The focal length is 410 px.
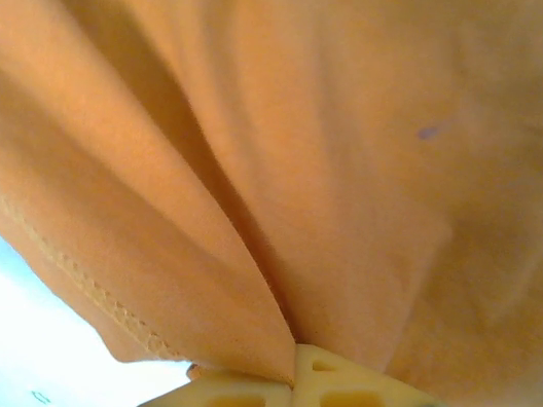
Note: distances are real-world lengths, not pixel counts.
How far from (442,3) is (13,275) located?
162mm

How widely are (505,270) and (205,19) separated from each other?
0.13m

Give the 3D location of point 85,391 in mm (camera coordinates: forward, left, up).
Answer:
(129, 59, -60)

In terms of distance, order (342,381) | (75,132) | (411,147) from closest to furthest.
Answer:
(342,381) → (75,132) → (411,147)

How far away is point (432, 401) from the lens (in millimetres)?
64

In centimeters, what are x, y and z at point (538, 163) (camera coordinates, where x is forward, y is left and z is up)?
(13.5, -9.2, 1.4)

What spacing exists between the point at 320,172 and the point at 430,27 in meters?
0.06

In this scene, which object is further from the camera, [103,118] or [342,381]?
[103,118]

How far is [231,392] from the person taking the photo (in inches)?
2.75

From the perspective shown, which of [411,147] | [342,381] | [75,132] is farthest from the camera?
[411,147]

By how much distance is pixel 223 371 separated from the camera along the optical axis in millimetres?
76

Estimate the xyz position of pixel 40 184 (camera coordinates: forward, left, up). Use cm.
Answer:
(10.1, 5.6, 0.5)

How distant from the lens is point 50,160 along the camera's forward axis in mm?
107

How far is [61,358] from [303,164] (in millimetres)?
98

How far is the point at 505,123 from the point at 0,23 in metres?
0.16

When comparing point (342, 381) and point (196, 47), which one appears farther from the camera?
point (196, 47)

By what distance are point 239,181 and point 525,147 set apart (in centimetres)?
9.8

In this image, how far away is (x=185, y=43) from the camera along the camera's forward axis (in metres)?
0.13

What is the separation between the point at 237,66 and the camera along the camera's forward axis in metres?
0.13

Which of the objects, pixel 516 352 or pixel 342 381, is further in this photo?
pixel 516 352

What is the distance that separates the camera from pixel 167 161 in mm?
117

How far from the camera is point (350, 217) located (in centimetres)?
13.2

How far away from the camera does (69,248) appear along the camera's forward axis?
0.314 feet
